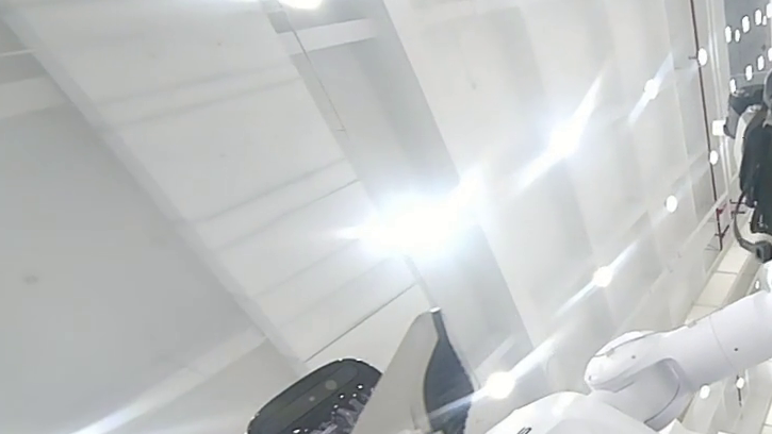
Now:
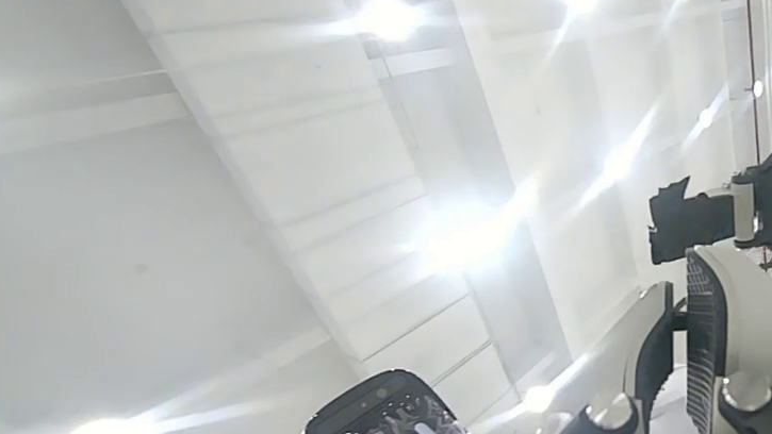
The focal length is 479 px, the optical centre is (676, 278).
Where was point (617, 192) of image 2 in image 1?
[565, 169]
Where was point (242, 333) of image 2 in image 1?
[161, 343]
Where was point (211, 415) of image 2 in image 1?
[136, 433]
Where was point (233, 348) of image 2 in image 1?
[153, 359]
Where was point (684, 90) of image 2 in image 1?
[627, 61]
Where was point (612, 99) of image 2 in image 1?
[553, 72]
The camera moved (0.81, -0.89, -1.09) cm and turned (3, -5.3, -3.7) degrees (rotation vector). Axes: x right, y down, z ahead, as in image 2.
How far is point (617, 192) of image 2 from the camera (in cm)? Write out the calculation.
Match in image 1: (565, 169)
Lens distortion: small
Without the rotation = (565, 169) rotated by (-3, 5.3, 3.7) degrees = (618, 191)
Shift in x = 618 - 617 = 1 px, too small to triangulate
Depth by eye ~ 521.6 cm
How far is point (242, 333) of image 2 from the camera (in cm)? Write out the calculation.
Match in image 1: (161, 343)
Lens distortion: small
Without the rotation = (161, 343) rotated by (-3, 5.3, 3.7) degrees = (242, 332)
Shift in y = 332 - 333 = -1 px, too small to triangulate
Depth by eye ~ 289.9 cm
